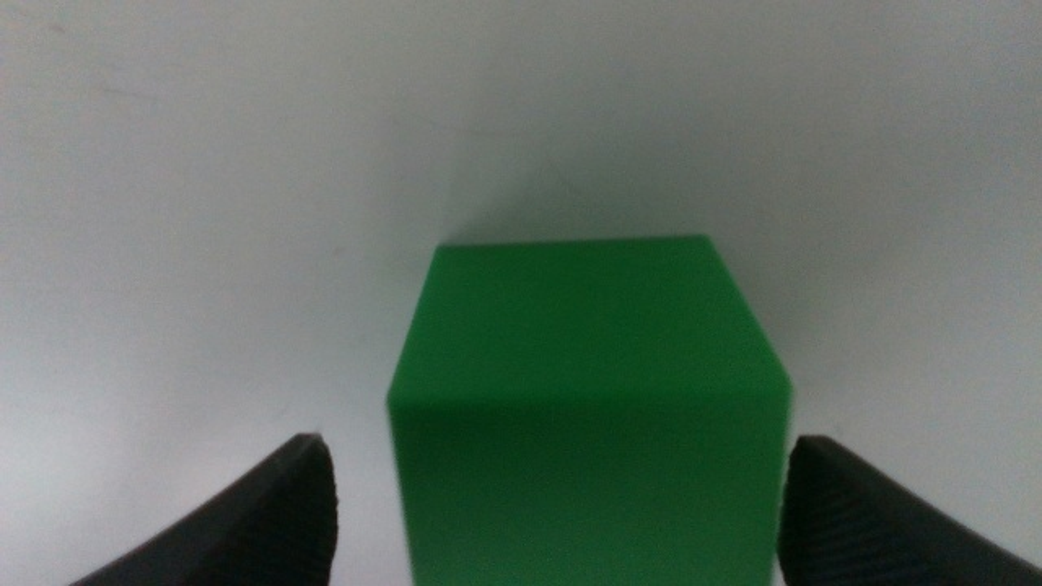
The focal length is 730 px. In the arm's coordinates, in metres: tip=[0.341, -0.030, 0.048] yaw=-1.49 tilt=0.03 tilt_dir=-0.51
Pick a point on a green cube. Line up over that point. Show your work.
Green cube: at (585, 407)
Going straight down, the gripper lands at: (555, 494)
Offset right in the image ≈ 0.003 m
Offset up in the image ≈ 0.026 m
Image right, in the arm's axes = (cos(yaw), sin(yaw)) = (cos(-1.49), sin(-1.49)) = (0.081, -0.997)
Image up, in the arm's axes = (-sin(yaw), cos(yaw)) = (0.997, 0.081)
Move = offset right × image right + offset up × image up = 0.003 × (0.081, -0.997) + 0.026 × (0.997, 0.081) = (0.026, -0.001) m
New position = tip + move = (0.341, -0.030) + (0.026, -0.001) = (0.367, -0.031) m
Distance to move = √(0.026² + (-0.001)²) = 0.026 m
Lined up before the move (within 0.02 m)? 0.026 ≥ 0.02, so no
